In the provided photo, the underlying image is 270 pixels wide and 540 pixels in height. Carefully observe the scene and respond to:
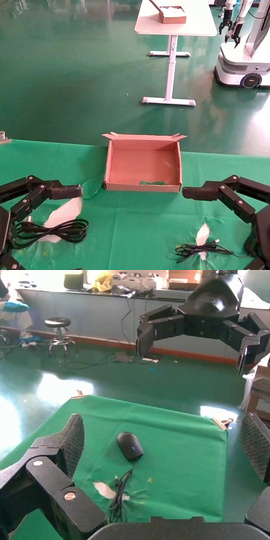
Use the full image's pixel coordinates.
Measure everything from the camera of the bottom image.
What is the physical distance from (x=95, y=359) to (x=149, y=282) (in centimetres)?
115.6

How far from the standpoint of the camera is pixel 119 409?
0.857m

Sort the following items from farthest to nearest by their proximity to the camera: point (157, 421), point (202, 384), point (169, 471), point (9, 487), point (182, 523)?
1. point (202, 384)
2. point (157, 421)
3. point (169, 471)
4. point (9, 487)
5. point (182, 523)

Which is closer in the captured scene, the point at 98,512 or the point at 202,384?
the point at 98,512

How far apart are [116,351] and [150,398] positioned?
3.910 ft

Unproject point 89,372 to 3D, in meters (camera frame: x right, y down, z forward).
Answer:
(-0.489, -0.353, 2.710)

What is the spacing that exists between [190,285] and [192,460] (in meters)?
2.774

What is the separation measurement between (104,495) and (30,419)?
5.297 ft

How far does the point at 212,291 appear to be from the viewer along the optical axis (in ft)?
1.170

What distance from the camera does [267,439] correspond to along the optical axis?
0.121 metres

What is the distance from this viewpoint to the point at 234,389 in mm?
2410

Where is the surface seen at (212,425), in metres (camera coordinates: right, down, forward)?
(0.255, 0.067, 0.786)

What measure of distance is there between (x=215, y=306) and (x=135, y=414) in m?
0.530

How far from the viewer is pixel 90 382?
253.1cm

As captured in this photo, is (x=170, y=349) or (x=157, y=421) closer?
(x=157, y=421)

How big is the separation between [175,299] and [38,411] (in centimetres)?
198.4

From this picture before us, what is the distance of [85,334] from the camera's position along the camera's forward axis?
3.417 meters

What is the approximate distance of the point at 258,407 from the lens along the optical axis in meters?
1.869

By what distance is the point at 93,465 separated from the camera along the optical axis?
64.6 centimetres

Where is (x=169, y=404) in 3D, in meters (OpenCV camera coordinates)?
(0.311, -0.002, 2.168)

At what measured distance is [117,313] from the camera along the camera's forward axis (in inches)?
122.88

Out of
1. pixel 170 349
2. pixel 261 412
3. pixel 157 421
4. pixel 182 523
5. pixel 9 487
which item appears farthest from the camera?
pixel 170 349
